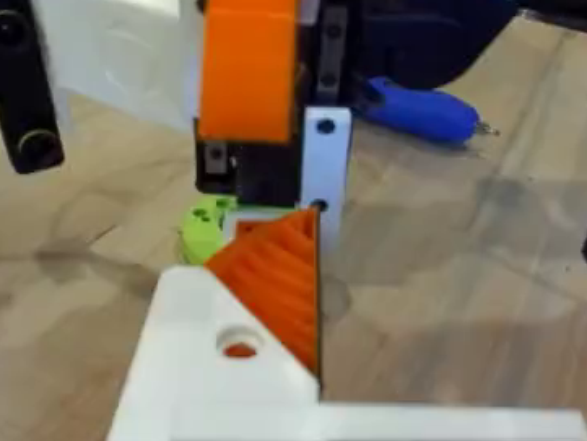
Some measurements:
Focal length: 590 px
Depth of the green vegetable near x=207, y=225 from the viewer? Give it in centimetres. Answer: 41.5cm
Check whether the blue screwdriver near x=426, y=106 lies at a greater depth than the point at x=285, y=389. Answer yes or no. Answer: Yes
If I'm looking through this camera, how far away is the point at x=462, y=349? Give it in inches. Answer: 14.5in
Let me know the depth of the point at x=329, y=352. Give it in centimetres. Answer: 36.1cm
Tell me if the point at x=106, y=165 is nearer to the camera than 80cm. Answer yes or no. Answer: Yes
